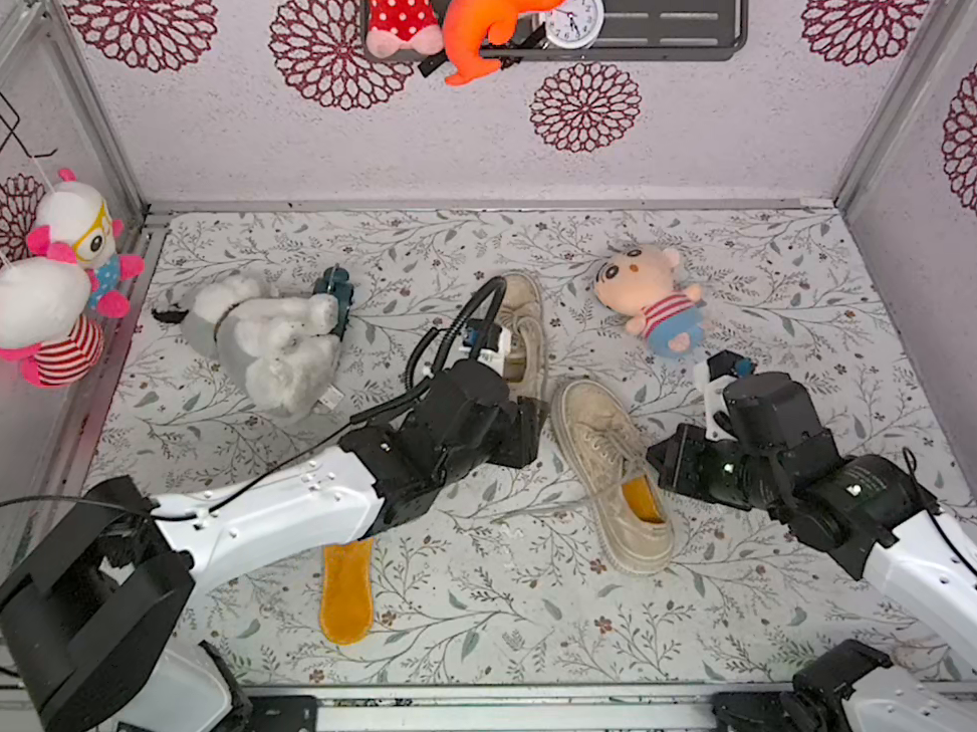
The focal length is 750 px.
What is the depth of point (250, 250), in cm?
117.8
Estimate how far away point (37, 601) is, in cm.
45.4
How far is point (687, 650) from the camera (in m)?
0.812
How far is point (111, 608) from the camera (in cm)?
43.0
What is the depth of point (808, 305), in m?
1.110
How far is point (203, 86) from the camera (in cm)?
110.2
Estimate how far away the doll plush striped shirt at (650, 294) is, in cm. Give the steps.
Edges: (650, 244), (650, 345)
Physical span ≈ 14.4 cm
Span in the image = 345 - 244 = 101 px
Depth = focal length * physical span / span in the image = 750 * 14.4 / 101 = 106.9 cm
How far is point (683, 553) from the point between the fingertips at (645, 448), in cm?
16.8
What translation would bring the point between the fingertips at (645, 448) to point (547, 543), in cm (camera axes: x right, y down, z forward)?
-9.6, 13.1, 7.7
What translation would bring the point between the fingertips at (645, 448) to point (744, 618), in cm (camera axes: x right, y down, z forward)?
11.7, 19.5, 2.5
